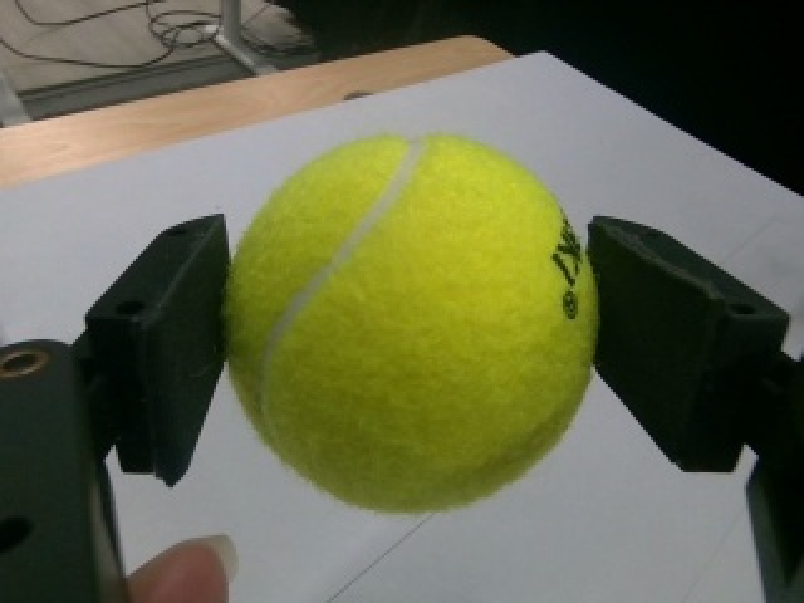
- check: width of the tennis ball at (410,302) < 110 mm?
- yes
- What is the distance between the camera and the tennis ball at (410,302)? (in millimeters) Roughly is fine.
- approximately 82 mm
